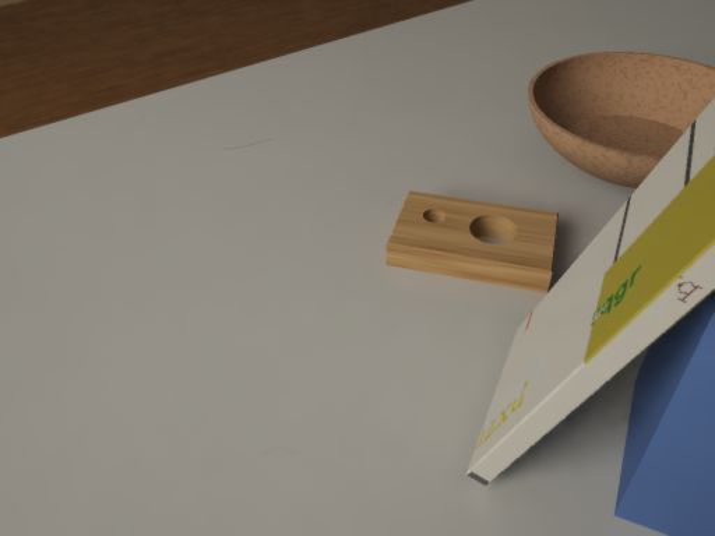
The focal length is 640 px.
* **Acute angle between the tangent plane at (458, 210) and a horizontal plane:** 0°
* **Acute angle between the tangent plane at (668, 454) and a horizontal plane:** 90°
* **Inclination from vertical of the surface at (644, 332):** 0°
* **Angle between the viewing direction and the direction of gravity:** 49°
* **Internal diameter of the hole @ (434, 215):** 1 centimetre
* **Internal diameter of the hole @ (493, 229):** 2 centimetres
